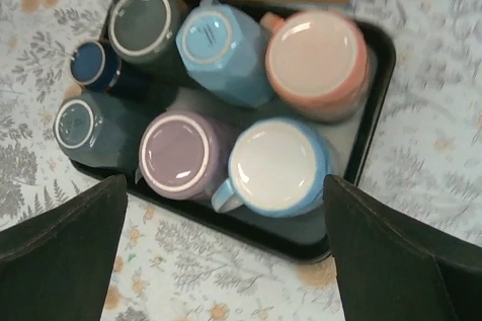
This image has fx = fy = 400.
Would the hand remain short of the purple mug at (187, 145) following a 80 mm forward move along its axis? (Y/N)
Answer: Y
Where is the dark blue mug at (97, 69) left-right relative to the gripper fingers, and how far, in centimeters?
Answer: Left: 13.5 cm
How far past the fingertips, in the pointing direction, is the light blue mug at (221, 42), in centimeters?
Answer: Around 19.1 cm
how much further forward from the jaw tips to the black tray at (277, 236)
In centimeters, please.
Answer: Around 9.7 cm
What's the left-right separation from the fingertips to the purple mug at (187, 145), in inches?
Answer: Left: 1.4 in
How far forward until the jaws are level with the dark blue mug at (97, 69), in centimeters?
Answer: Around 23.6 cm
